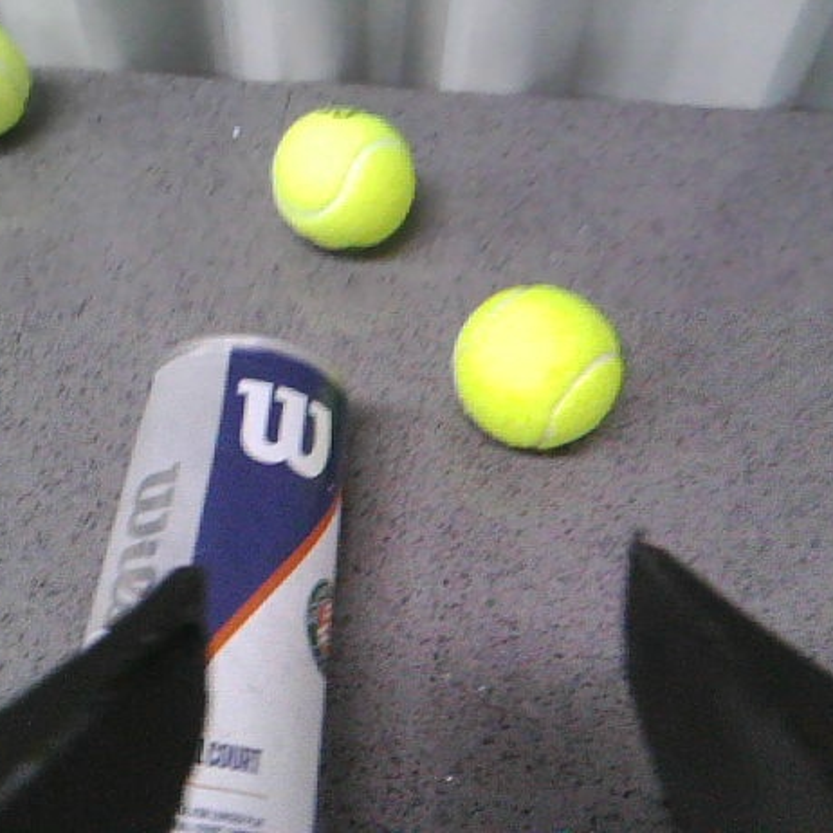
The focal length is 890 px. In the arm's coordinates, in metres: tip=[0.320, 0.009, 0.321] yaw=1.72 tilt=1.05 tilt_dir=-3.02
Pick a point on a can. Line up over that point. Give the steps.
Can: at (231, 491)
Where the gripper would land: below the picture
Error right in the picture ≈ -0.053 m
Error up in the picture ≈ 0.100 m
Picture right, in the arm's axes = (cos(yaw), sin(yaw)) = (cos(1.72), sin(1.72)) = (-0.149, 0.989)
Picture up, in the arm's axes = (-sin(yaw), cos(yaw)) = (-0.989, -0.149)
Move = error right × picture right + error up × picture up = -0.053 × (-0.149, 0.989) + 0.100 × (-0.989, -0.149) = (-0.091, -0.067) m
Target = tip + move = (0.320, 0.009) + (-0.091, -0.067) = (0.229, -0.058) m
Length of the move = √((-0.091)² + (-0.067)²) = 0.113 m
Already lined up (within 0.02 m)? 0.113 ≥ 0.02, so no
